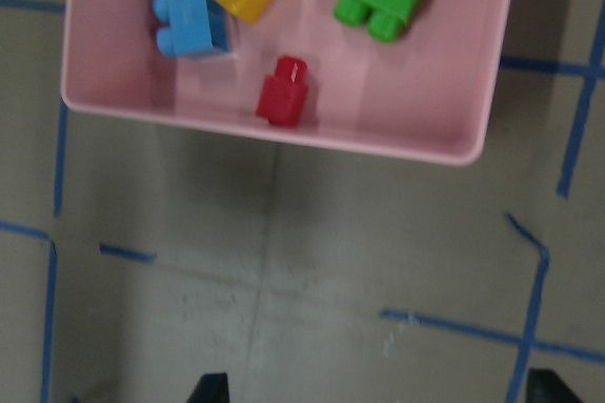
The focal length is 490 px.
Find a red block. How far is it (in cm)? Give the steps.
Location: (284, 91)
Endpoints: (264, 85), (305, 98)
Size in the image = √((305 − 264)² + (98 − 85)²) = 43 px
Real size ≈ 3.7 cm
Depth = focal length × real size / size in the image = 490 × 3.7 / 43 = 42.2 cm
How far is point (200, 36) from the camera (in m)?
0.422
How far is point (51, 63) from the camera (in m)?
0.498
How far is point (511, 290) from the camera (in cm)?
42.8
